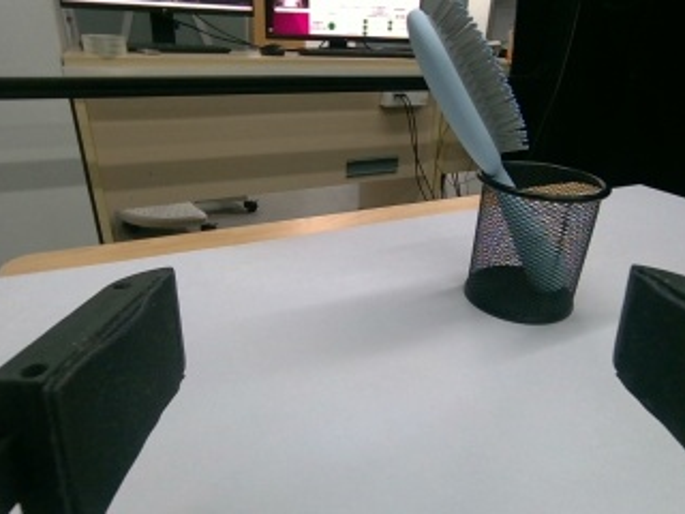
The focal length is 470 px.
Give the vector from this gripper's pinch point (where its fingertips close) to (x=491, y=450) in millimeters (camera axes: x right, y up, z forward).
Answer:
(63, -89, 115)

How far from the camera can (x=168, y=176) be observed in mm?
1408

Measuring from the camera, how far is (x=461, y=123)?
0.952 feet

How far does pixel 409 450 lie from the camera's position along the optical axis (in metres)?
0.23

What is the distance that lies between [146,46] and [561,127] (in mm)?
1347

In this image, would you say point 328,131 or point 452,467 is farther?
point 328,131

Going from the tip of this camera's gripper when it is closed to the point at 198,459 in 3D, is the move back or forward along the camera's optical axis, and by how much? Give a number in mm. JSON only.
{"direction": "forward", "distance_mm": 106}

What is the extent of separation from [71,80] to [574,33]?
4.374ft

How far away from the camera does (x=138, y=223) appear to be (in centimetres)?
193.3

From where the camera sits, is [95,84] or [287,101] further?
[287,101]

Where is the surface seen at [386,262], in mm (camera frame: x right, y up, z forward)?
(40, -5, 420)

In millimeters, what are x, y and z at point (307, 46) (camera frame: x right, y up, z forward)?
(-132, 792, 1741)

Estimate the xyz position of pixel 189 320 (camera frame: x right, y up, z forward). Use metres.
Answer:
(-0.107, -0.044, 0.328)

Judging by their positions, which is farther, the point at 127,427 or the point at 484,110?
the point at 484,110

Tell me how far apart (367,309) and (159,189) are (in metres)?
1.24

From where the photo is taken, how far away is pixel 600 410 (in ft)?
0.84

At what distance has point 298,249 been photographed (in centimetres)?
44.0

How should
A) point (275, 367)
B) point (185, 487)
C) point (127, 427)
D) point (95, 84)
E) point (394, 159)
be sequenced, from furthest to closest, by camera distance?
1. point (394, 159)
2. point (95, 84)
3. point (275, 367)
4. point (185, 487)
5. point (127, 427)

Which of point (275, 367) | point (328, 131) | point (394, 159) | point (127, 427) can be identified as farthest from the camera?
point (394, 159)

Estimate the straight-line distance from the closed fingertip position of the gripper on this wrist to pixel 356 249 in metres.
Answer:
0.33

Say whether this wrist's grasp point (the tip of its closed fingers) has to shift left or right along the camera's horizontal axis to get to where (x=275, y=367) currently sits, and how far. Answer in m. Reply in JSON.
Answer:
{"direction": "left", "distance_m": 0.052}

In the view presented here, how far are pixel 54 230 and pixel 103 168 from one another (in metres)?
0.22

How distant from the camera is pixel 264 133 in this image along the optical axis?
4.806 feet

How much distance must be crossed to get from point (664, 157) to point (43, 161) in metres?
1.73

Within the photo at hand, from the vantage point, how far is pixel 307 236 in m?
0.47

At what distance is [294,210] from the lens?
2.29 meters

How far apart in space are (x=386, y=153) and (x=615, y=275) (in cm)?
132.5
